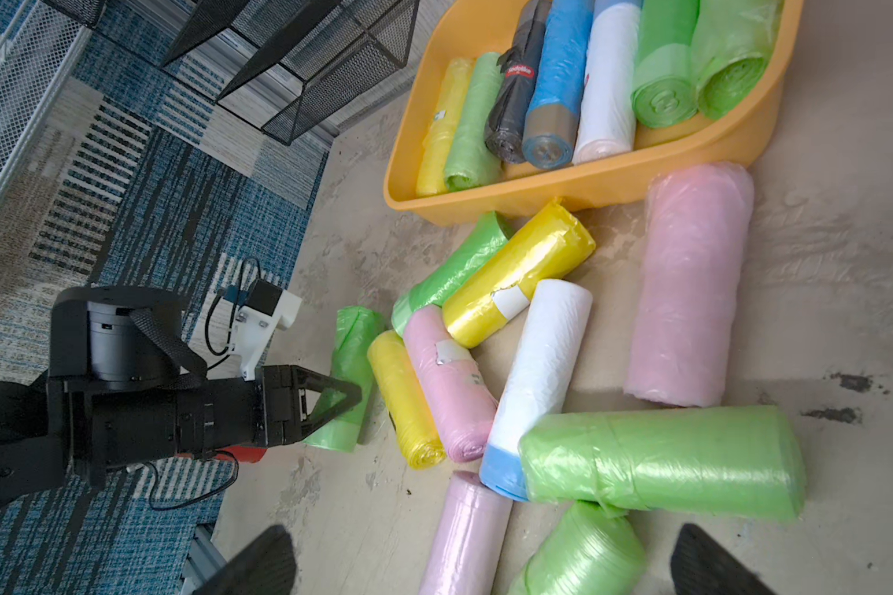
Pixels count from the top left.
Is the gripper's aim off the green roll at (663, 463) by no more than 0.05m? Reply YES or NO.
NO.
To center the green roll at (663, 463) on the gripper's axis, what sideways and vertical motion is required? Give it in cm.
Right 9.3cm; down 5.9cm.
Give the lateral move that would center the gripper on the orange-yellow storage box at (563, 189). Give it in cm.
Right 5.6cm.
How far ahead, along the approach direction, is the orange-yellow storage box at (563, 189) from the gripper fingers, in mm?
228mm.
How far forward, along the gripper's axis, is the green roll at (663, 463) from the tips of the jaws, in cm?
8.9cm.
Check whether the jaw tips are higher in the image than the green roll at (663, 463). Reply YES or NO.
NO.
